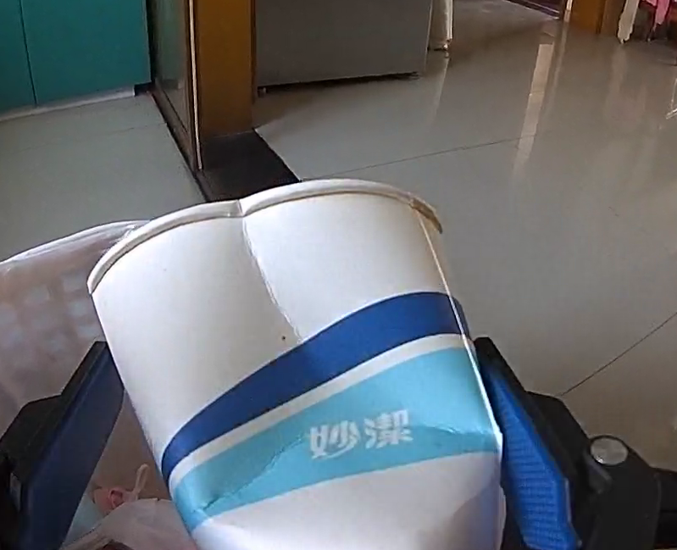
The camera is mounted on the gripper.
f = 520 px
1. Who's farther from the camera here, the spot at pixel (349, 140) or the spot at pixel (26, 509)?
The spot at pixel (349, 140) is more distant.
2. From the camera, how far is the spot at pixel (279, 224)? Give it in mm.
109 mm from the camera.
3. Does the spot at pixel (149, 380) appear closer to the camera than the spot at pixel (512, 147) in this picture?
yes
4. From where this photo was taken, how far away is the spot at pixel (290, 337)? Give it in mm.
Its depth is about 97 mm.
